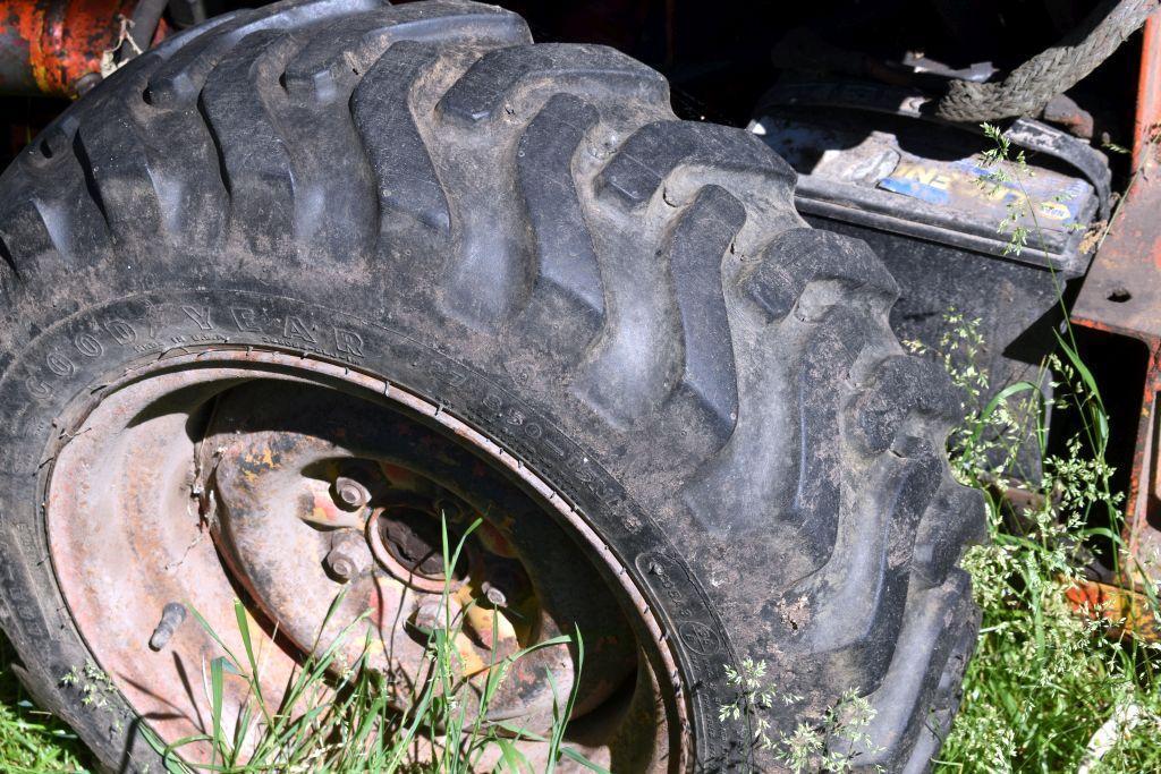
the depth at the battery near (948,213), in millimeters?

Roughly 1329 mm.

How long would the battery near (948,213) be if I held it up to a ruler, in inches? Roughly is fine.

Somewhere around 11 in.

